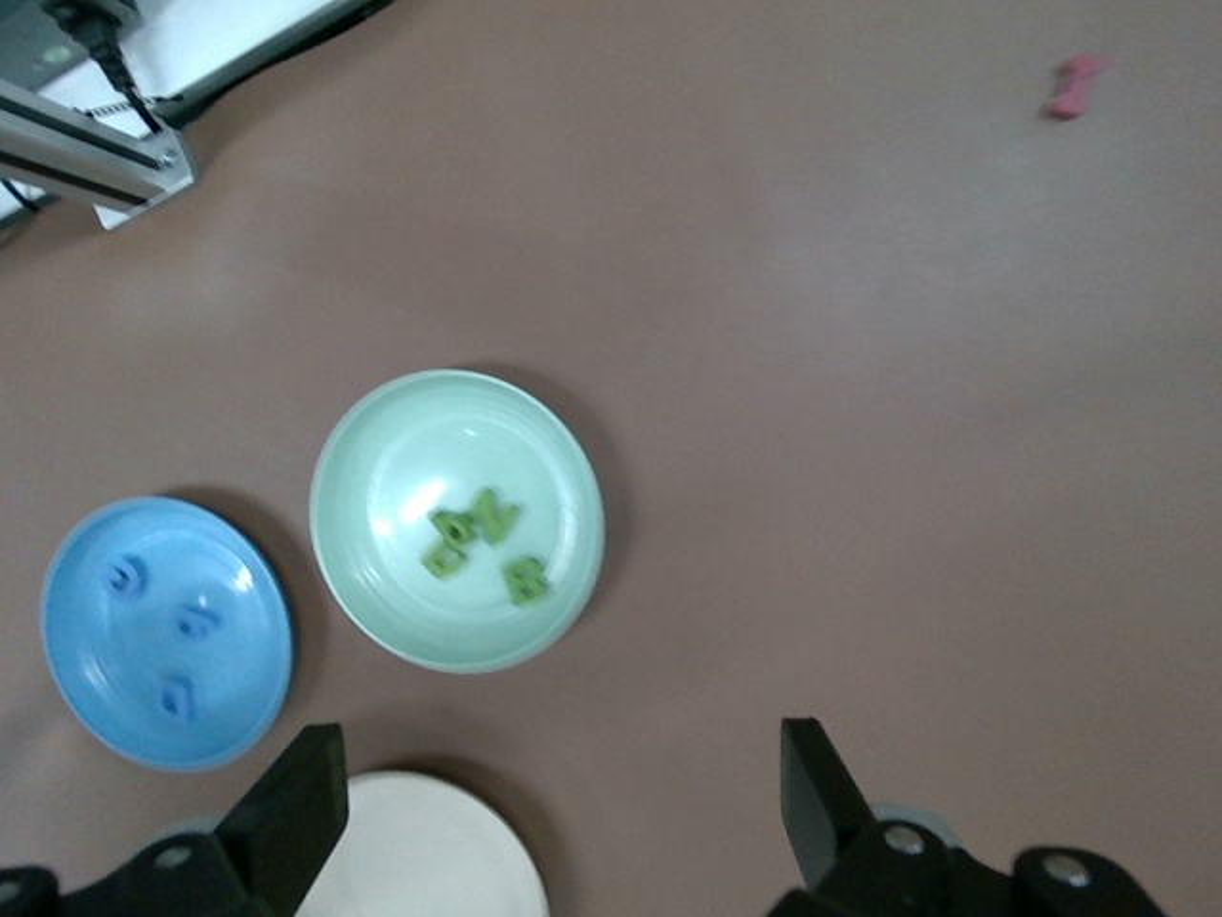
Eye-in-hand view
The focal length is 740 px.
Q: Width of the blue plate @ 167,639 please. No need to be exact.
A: The blue plate @ 167,639 is roughly 200 mm across.
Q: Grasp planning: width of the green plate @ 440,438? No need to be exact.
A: From the image, the width of the green plate @ 440,438 is estimated at 198 mm.
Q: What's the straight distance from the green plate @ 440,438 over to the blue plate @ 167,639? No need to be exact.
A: In the real scene, the green plate @ 440,438 and the blue plate @ 167,639 are separated by 266 mm, point to point.
